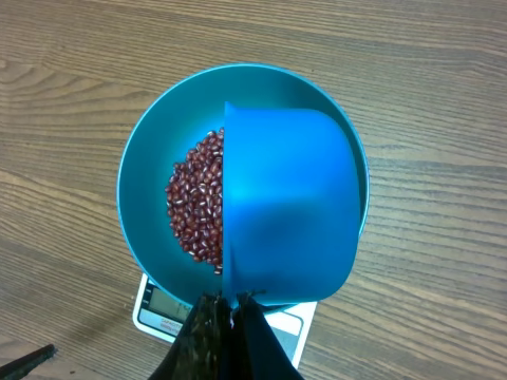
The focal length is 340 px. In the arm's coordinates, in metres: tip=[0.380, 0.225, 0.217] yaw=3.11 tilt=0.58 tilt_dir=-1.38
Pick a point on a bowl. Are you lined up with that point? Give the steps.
Bowl: pixel (258, 86)
Going straight down, the gripper lands at: (273, 259)
Error right in the image ≈ -0.005 m
Error up in the image ≈ 0.129 m
Image right, in the arm's axes = (cos(yaw), sin(yaw)) = (cos(3.11), sin(3.11)) = (-1.000, 0.032)
Image up, in the arm's axes = (-sin(yaw), cos(yaw)) = (-0.032, -1.000)
Move = error right × image right + error up × image up = -0.005 × (-1.000, 0.032) + 0.129 × (-0.032, -1.000) = (0.001, -0.129) m
Goal = tip + move = (0.380, 0.225) + (0.001, -0.129) = (0.381, 0.096) m
Length of the move = √(0.001² + (-0.129)²) = 0.129 m
Lined up (within 0.02 m)? 0.129 ≥ 0.02, so no
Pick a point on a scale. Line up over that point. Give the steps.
Scale: pixel (160, 312)
Going straight down, the gripper lands at: (273, 259)
Error right in the image ≈ -0.102 m
Error up in the image ≈ -0.048 m
Image right, in the arm's axes = (cos(yaw), sin(yaw)) = (cos(3.11), sin(3.11)) = (-1.000, 0.032)
Image up, in the arm's axes = (-sin(yaw), cos(yaw)) = (-0.032, -1.000)
Move = error right × image right + error up × image up = -0.102 × (-1.000, 0.032) + (-0.048) × (-0.032, -1.000) = (0.104, 0.045) m
Goal = tip + move = (0.380, 0.225) + (0.104, 0.045) = (0.484, 0.270) m
Length of the move = √(0.104² + 0.045²) = 0.113 m
Lined up to begin with (within 0.02 m)? 0.113 ≥ 0.02, so no
